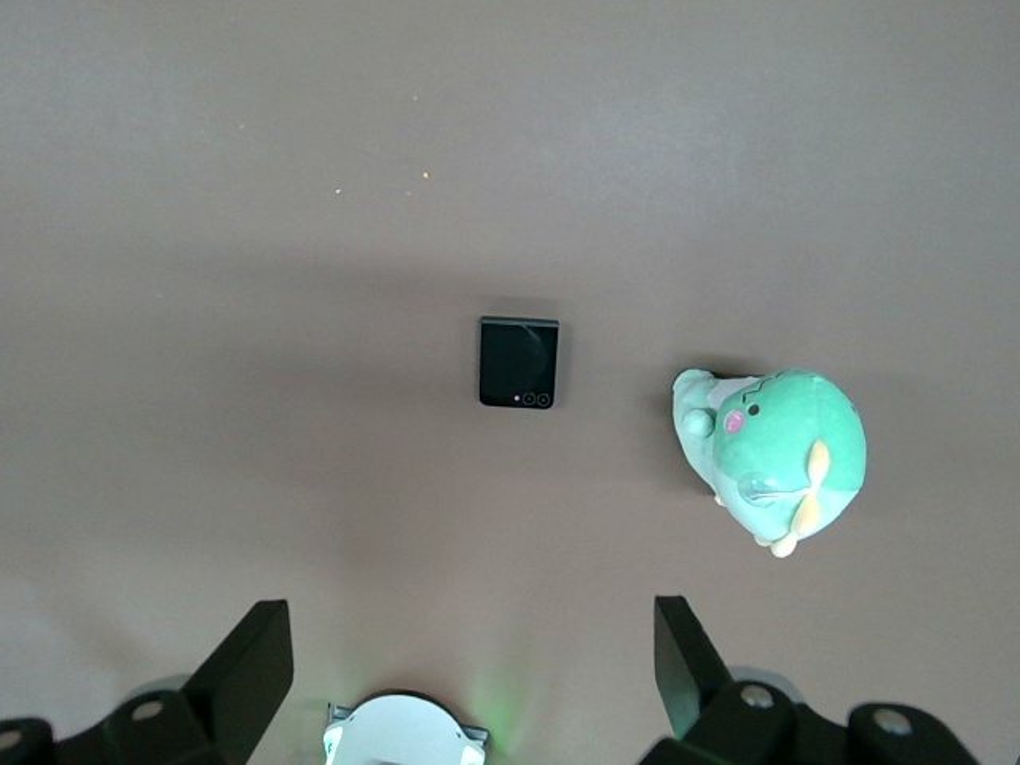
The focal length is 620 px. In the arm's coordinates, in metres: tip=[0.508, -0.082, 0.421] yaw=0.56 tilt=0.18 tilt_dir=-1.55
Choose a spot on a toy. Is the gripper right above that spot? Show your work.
Toy: pixel (776, 445)
Spot straight below the gripper: (539, 329)
Offset right in the image ~ 0.165 m
Offset up in the image ~ -0.051 m
Image right, in the arm's axes = (cos(yaw), sin(yaw)) = (cos(0.56), sin(0.56)) = (0.847, 0.531)
Image up, in the arm's axes = (-sin(yaw), cos(yaw)) = (-0.531, 0.847)
Move = offset right * image right + offset up * image up = 0.165 * (0.847, 0.531) + (-0.051) * (-0.531, 0.847) = (0.167, 0.044) m
New position = tip + move = (0.508, -0.082) + (0.167, 0.044) = (0.675, -0.038) m
Distance to move = sqrt(0.167**2 + 0.044**2) = 0.173 m
Lined up (within 0.02 m)? 0.173 >= 0.02, so no
